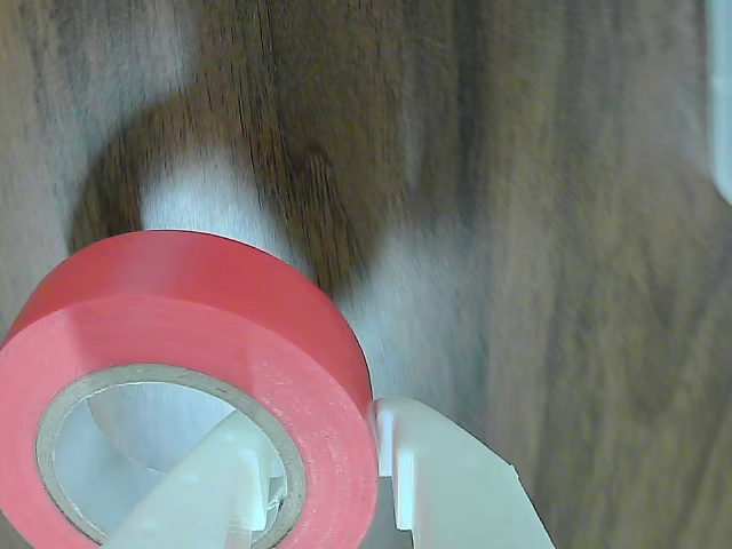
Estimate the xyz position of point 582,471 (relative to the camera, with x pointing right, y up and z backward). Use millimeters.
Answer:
(158, -139, -196)

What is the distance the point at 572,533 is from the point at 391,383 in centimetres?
20.0

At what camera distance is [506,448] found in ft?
0.624

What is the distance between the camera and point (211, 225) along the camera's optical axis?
149 mm

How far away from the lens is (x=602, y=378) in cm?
17.5

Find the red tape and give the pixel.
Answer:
(206, 342)

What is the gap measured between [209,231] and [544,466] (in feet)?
0.869

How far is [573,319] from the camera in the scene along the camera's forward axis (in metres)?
0.164

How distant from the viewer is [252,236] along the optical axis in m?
0.151

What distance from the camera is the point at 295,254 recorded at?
154mm

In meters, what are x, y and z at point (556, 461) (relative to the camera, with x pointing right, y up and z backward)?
(0.138, -0.130, -0.194)

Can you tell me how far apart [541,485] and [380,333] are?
0.168 metres

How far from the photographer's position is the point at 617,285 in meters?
0.158

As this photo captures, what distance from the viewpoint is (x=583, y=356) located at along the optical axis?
171 mm
